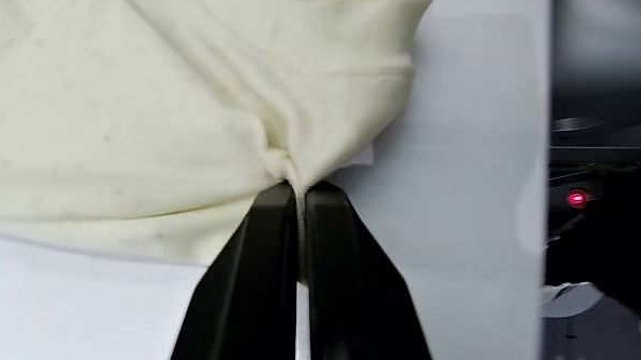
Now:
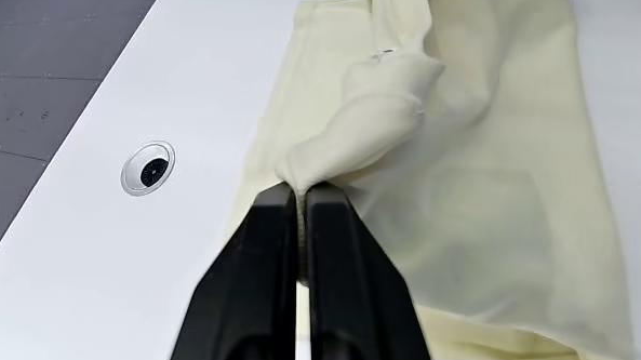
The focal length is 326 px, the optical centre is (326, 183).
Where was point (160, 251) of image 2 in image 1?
out of view
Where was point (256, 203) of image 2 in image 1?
on the gripper
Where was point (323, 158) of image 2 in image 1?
moved
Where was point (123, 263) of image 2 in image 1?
out of view
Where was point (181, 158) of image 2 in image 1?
out of view
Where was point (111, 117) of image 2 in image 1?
out of view
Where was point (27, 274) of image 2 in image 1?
out of view
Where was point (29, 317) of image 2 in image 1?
out of view
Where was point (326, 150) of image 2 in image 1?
moved
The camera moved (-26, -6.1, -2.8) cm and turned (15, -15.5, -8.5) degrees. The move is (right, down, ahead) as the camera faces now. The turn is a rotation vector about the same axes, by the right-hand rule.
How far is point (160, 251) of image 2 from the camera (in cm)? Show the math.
Match in image 1: out of view, so can't triangulate
Depth ~ 29.1 cm
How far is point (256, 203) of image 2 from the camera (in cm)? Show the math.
Match in image 1: it moves with the camera, so can't triangulate
Depth ~ 7.7 cm
